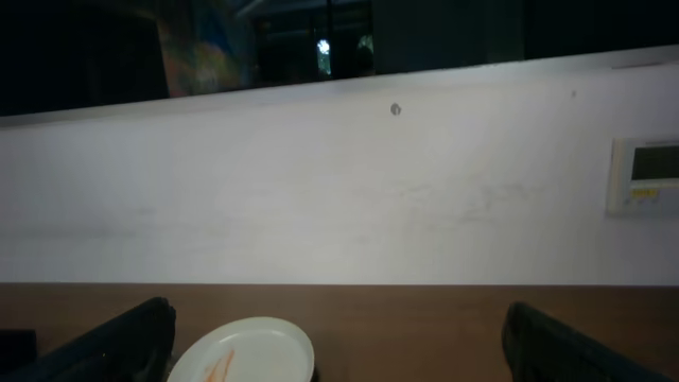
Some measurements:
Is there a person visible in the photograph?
No, there is no person visible in the photograph.

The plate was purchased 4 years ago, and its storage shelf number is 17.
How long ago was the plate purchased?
4 years ago.

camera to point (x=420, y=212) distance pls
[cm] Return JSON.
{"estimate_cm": 62.9}

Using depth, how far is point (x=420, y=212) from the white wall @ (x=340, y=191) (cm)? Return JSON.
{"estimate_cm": 15.3}

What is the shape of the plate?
Round.

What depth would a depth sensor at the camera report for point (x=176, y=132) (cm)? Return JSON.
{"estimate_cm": 66.5}

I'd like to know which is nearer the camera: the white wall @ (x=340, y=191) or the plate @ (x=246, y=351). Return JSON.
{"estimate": "plate"}

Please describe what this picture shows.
The picture shows a dimly lit white wall with a wall-mounted panel on the right, dark windows above, a brown surface below, and a white plate with orange-red marks between two dark gripper fingers.

